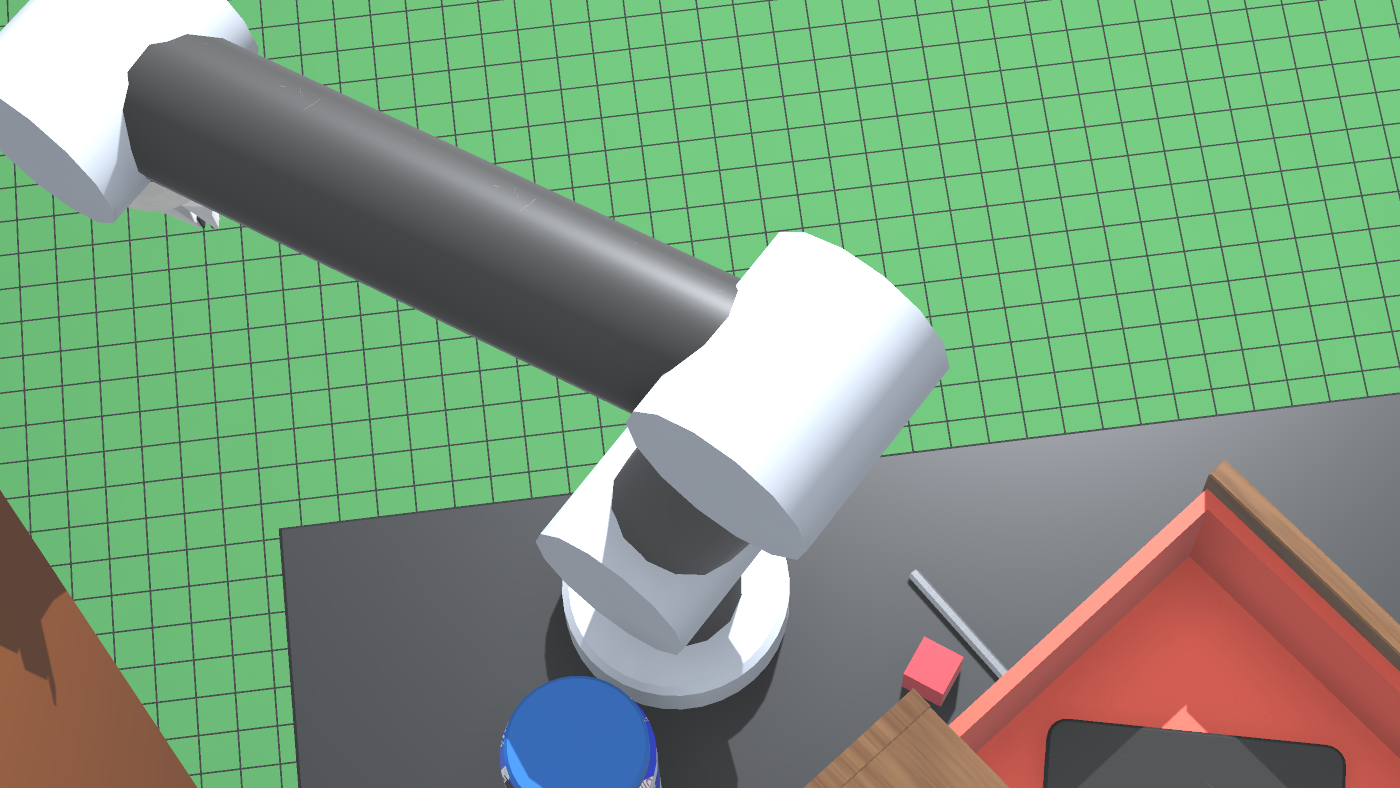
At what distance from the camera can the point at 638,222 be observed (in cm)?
276.7

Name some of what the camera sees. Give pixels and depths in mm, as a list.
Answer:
- block (932, 671): 1745 mm

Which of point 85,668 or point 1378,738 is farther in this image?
point 85,668

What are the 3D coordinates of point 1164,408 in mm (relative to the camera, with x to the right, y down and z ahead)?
(402, 13, 2691)

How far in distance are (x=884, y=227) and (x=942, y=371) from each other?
140.1 centimetres

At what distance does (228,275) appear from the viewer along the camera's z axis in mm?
2756

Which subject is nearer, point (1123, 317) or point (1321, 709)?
point (1321, 709)

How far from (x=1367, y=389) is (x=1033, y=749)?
3.800 ft

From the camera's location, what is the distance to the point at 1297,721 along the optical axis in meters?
1.628

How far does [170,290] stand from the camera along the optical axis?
275.1 centimetres

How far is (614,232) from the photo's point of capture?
138.0cm

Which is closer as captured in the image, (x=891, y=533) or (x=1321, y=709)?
(x=1321, y=709)

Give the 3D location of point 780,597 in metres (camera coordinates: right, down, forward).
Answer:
(0.045, 0.115, 1.752)

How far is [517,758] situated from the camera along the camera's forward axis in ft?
5.402

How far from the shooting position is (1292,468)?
5.946ft

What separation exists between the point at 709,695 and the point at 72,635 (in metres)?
0.417

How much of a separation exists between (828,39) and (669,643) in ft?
4.211

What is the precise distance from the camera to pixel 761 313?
133.7 cm
